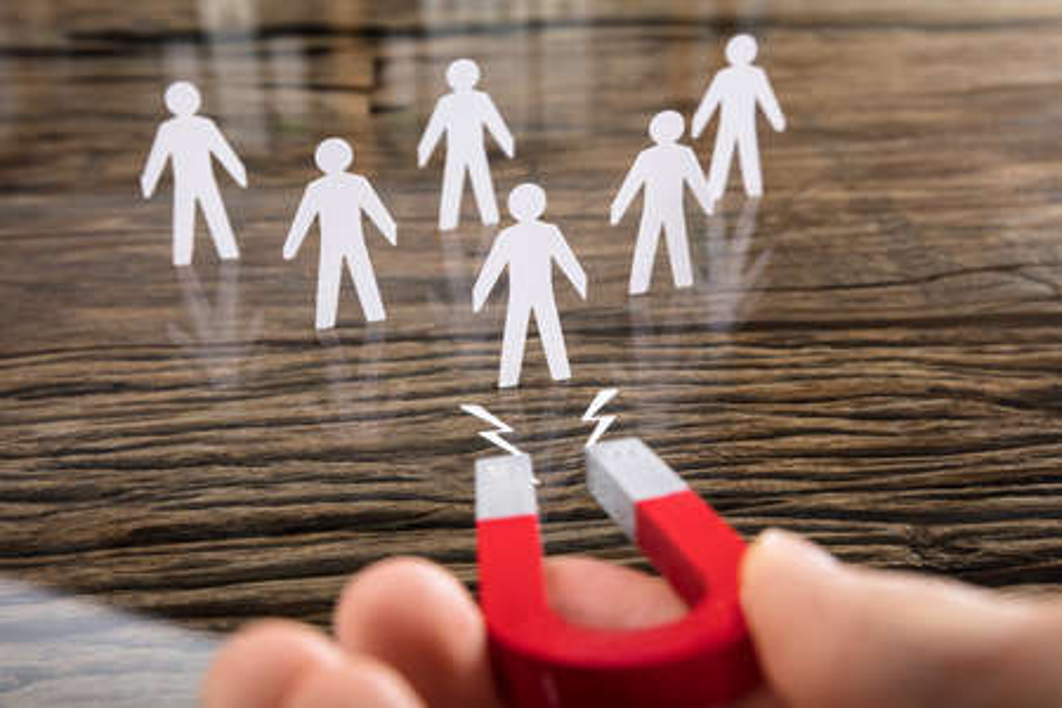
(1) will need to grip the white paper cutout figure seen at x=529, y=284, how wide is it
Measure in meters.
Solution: I'd estimate 0.030 m.
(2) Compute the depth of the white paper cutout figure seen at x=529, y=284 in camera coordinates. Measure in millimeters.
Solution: 472 mm from the camera.
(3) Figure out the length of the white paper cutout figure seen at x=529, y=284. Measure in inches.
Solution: 2.1 in end to end.
